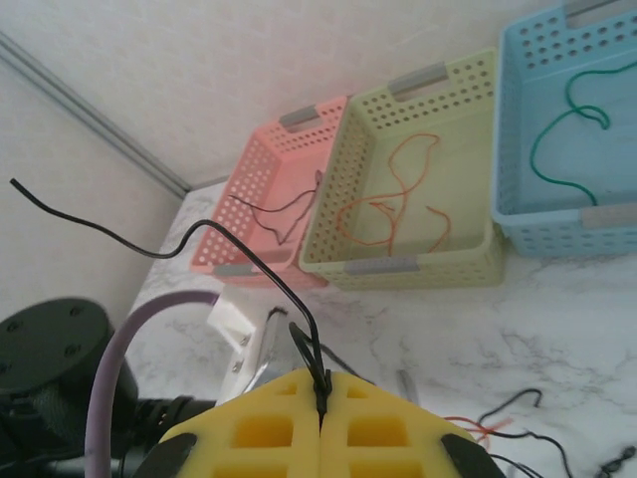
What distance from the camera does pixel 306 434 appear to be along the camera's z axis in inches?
2.52

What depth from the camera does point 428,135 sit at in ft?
1.83

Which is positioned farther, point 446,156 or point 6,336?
point 446,156

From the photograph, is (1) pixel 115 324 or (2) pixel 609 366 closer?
(2) pixel 609 366

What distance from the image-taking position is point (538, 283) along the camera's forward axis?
1.212ft

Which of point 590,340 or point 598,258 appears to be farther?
point 598,258

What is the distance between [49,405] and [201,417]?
14.3 cm

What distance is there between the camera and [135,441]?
0.691 ft

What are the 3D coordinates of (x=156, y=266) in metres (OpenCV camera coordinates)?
(-0.337, 0.051, 0.817)

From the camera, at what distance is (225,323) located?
0.638 feet

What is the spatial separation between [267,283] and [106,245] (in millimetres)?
462

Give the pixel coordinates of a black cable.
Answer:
(272, 276)

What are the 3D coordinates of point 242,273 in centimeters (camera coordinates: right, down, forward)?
(-9.9, 4.1, 51.0)

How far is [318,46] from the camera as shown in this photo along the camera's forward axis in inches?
21.88

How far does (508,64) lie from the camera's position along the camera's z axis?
45.1 cm

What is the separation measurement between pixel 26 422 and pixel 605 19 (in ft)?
1.97

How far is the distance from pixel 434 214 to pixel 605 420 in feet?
0.86

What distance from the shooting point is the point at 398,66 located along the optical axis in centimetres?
55.5
